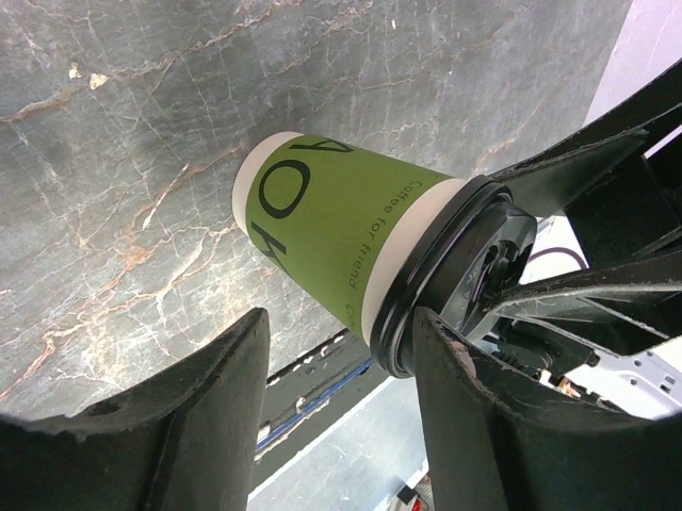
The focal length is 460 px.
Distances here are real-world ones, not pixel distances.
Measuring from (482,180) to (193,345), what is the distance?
175 millimetres

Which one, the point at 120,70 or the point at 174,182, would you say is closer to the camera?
the point at 120,70

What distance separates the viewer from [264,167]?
20.8cm

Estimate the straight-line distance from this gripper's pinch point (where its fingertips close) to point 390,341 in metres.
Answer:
0.02

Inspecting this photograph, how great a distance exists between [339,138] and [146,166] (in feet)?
0.38

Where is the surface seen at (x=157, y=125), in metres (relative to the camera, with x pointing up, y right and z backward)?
(0.051, -0.072, -0.179)

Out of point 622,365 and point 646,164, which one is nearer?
point 646,164

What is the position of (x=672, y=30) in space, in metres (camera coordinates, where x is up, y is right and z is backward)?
(0.272, 0.401, -0.548)

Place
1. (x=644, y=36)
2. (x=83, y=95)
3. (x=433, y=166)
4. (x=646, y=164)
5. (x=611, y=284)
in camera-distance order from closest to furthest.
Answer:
(x=83, y=95) → (x=611, y=284) → (x=646, y=164) → (x=433, y=166) → (x=644, y=36)

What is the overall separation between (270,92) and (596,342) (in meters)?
0.19

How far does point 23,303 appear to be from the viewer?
17.2cm

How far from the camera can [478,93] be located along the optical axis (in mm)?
363

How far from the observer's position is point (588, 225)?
0.24 m

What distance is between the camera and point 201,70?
183 mm

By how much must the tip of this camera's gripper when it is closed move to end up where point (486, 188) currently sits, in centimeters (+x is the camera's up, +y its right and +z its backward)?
(4.2, 5.1, -0.9)

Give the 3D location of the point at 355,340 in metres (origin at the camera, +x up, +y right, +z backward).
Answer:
(-0.073, 0.012, -0.400)

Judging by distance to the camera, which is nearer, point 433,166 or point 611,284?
point 611,284

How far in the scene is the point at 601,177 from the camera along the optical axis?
0.740 feet

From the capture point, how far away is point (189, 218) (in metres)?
0.21

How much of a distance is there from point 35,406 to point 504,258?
8.13 inches

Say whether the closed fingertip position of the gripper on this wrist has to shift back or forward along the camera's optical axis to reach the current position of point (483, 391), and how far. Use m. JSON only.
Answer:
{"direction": "back", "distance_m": 0.070}

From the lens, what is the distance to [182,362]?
3.82 inches

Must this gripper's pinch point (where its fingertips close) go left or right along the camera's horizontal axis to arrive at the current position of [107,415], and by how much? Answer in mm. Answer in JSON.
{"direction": "left", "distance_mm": 33}

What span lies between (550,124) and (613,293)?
39.3 cm

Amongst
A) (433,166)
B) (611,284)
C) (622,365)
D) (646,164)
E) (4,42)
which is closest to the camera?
(4,42)

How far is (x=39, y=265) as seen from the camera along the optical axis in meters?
0.17

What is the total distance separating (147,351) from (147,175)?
0.304 ft
